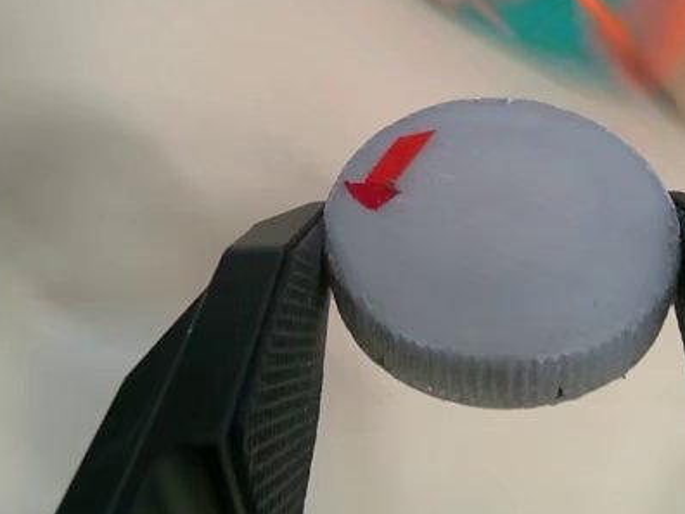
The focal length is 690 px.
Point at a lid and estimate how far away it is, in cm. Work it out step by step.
Pixel: (502, 246)
Endpoints: (326, 253), (680, 253)
Size in pixels = 680 - 326 = 354 px
Physical size ~ 4.7 cm
Depth = focal length * physical size / size in pixels = 690 * 4.7 / 354 = 9.2 cm
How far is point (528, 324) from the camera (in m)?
0.080
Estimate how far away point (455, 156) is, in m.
0.102
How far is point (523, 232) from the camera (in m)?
0.091
